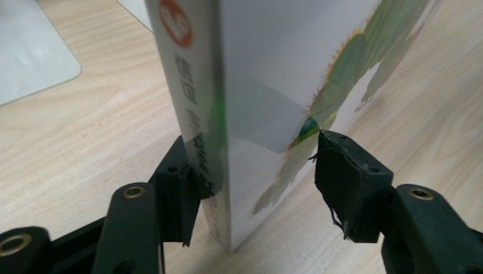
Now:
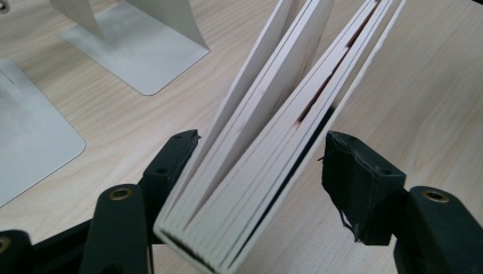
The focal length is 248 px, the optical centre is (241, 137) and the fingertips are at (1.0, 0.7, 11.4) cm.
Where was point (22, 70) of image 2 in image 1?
out of view
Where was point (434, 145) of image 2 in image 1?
[461, 139]
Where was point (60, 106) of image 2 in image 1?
[61, 28]
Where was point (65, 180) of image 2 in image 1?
[52, 102]
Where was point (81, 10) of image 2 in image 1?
out of view
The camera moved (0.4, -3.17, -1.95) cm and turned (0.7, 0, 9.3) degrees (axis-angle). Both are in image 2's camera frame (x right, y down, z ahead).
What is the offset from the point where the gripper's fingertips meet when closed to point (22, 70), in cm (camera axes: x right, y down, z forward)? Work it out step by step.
Match in image 1: out of view, so can't triangulate
Depth by eye ≈ 22.5 cm
Right of the camera ≈ -20.1 cm
Down from the camera ≈ -6.1 cm
Offset = (right, down, depth) − fingertips = (-20.1, -6.1, 22.5) − (1.0, 0.7, 11.4) = (-21.1, -6.8, 11.1) cm
Would closing now pinch that exact spot? no
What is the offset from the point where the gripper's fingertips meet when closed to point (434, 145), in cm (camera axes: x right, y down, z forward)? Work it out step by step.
Match in image 1: (461, 139)
Lens distortion: small
With the camera's turn undone = (461, 139) rotated by (-0.7, 0, -9.3) degrees = (459, 106)
Parallax in y = 106 − 145 = -39 px
Pixels from centre = 106 − 137 = -31 px
Depth = (focal length × move down − pixels from centre × move ahead) ÷ parallax = (248 × (-3.17) − (-31) × (-1.95)) ÷ (-39) = (-786.16 − 60.45) ÷ (-39) = -846.61 ÷ (-39) = 21.7 cm
Right of the camera ≈ 17.1 cm
Down from the camera ≈ 0.7 cm
Offset = (right, down, depth) − fingertips = (17.1, 0.7, 21.7) − (1.0, 0.7, 11.4) = (16.1, 0.0, 10.3) cm
Would closing now pinch that exact spot? no
